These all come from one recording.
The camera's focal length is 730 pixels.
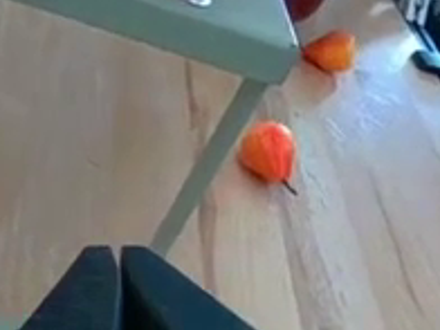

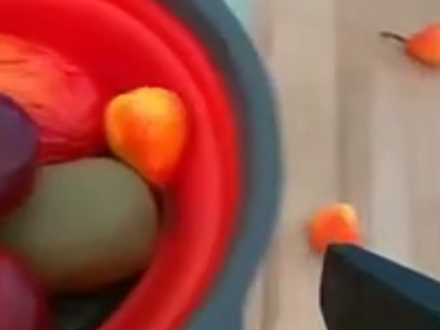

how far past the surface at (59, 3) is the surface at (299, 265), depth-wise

19.4 cm

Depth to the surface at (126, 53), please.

29.1 cm

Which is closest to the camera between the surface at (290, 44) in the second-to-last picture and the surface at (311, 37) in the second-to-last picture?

the surface at (290, 44) in the second-to-last picture

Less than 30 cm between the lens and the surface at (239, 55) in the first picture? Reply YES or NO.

YES

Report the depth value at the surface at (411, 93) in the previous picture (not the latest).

61.3 cm

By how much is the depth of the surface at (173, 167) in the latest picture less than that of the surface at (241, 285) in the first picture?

7.9 cm

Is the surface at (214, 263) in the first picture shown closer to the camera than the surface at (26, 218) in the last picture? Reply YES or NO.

NO

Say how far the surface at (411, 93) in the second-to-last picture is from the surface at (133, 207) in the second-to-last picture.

32.2 cm

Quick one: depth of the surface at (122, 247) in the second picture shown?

26.0 cm

